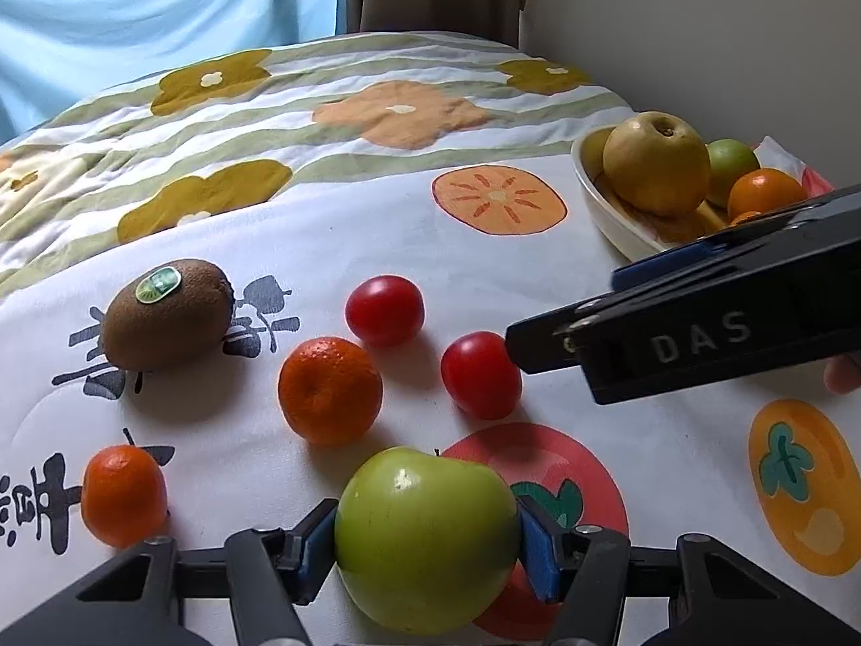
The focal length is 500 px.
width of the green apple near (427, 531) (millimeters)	48
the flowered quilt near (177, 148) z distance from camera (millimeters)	681
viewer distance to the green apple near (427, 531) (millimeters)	115
